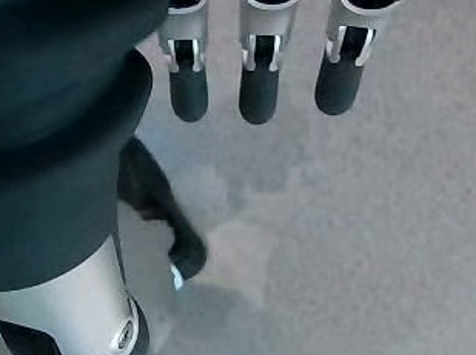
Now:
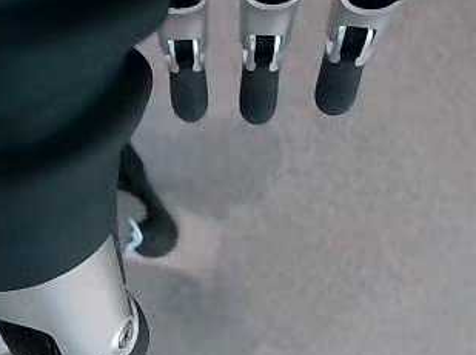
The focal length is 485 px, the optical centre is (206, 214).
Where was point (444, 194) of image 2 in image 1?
out of view
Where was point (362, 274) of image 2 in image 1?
[403, 302]
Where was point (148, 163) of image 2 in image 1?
[174, 180]
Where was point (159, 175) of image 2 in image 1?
[185, 193]
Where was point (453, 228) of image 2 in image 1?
out of view
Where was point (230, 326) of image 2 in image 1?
[258, 353]
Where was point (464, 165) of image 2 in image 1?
out of view
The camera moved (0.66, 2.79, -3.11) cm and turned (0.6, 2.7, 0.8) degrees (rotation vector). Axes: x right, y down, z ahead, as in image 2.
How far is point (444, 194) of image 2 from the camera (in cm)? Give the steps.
Match in image 1: out of view, so can't triangulate
Depth: about 55.9 cm
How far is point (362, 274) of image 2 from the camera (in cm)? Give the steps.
Match in image 1: (403, 302)
Lens distortion: small
Without the rotation = (403, 302) rotated by (-0.6, -2.7, -0.8) degrees = (378, 303)
Disparity in y = 303 - 274 = 29 px
Pixels from centre = 303 - 214 = 89 px
Depth = (focal length * move down - pixels from centre * move ahead) / disparity = (485 * 2.79 - 89 * (-3.11)) / 29 = (1353.15 - (-276.79)) / 29 = 1629.94 / 29 = 56.2 cm
